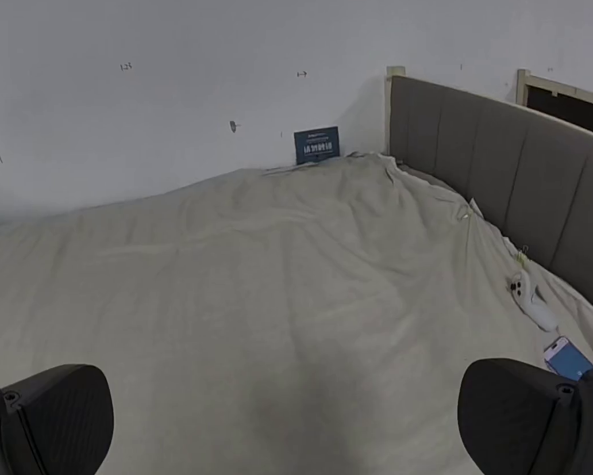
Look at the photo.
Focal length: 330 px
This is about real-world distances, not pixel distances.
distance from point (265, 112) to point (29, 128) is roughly 0.909 m
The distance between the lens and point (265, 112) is 1.118 m.
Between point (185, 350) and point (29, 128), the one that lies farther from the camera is point (29, 128).
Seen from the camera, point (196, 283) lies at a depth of 0.671 m.
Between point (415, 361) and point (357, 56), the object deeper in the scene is point (357, 56).
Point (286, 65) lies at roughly 1.044 m from the camera.
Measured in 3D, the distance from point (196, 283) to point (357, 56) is 0.981 m.
